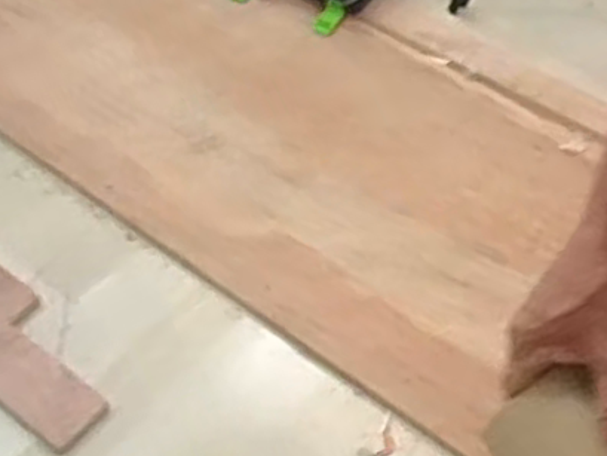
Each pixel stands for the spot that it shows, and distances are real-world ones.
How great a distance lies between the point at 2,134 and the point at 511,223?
2.693ft

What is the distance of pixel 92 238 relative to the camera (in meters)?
1.47

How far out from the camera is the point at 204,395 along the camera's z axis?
1316mm

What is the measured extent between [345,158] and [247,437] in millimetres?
489

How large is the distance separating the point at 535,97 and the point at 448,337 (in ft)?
1.70

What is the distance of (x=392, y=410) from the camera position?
1299 millimetres

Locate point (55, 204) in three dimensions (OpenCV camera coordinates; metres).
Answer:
(-0.385, -0.037, 1.506)

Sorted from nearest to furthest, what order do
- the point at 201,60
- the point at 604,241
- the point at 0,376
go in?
1. the point at 604,241
2. the point at 0,376
3. the point at 201,60

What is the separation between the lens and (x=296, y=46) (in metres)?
1.73

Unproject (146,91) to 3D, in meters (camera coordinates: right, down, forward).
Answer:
(-0.267, -0.231, 1.652)

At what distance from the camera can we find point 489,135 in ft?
5.19

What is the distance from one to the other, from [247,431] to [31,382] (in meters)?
0.30

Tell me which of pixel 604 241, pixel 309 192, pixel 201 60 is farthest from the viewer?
pixel 201 60

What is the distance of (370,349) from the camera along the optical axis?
135.2 centimetres

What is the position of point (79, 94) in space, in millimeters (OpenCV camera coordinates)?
(-379, -226, 1645)

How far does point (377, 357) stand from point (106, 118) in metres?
0.62

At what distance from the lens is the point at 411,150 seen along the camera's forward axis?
1.56 m

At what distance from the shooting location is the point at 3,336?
133.4 centimetres

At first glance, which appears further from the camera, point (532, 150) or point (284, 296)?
point (532, 150)

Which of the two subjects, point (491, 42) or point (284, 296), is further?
point (491, 42)

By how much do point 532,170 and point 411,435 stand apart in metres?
0.49

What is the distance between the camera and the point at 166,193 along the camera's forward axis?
152.0cm

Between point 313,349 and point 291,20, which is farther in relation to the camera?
point 291,20
